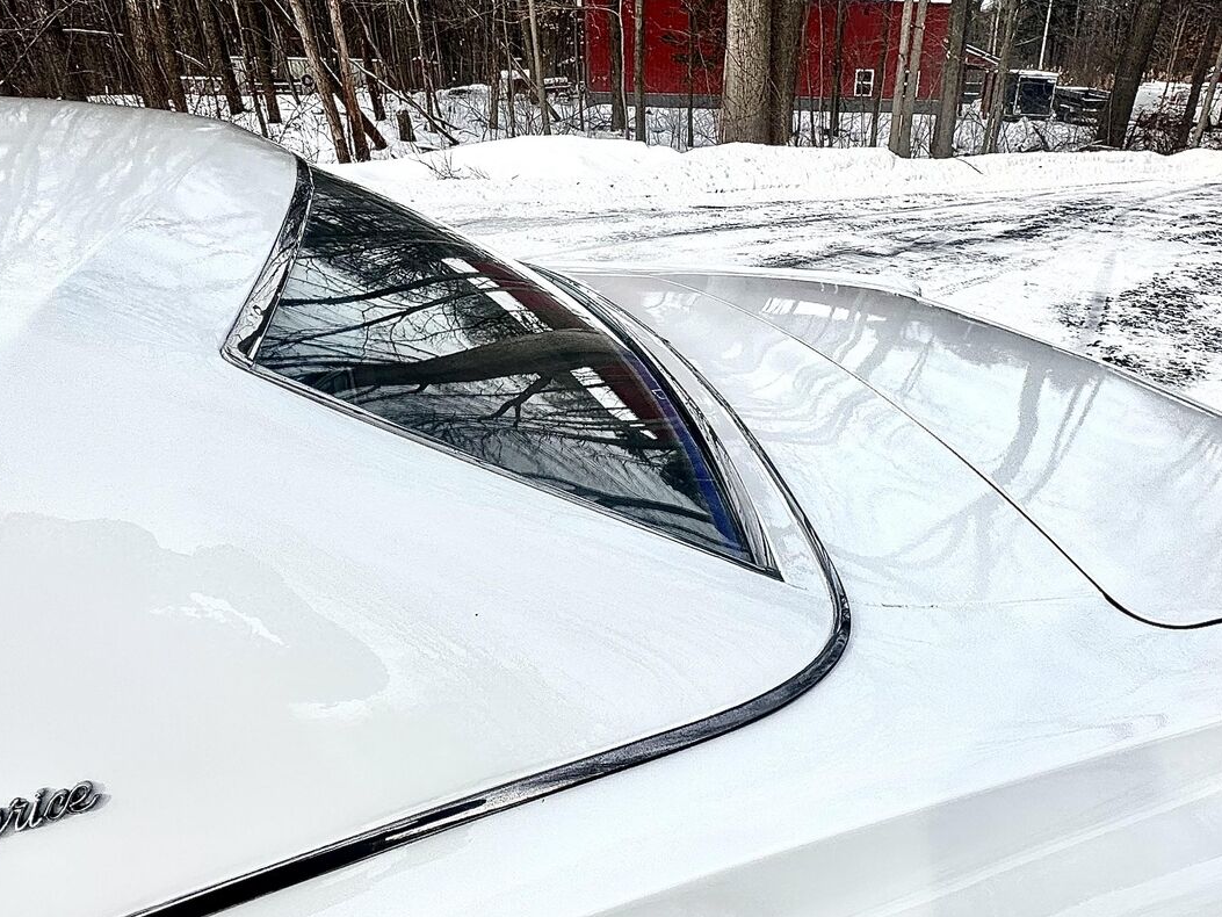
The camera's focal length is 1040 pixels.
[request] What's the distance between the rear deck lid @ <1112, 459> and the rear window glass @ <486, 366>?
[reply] 0.86 m
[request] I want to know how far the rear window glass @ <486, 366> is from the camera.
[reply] Somewhere near 1.30 m.
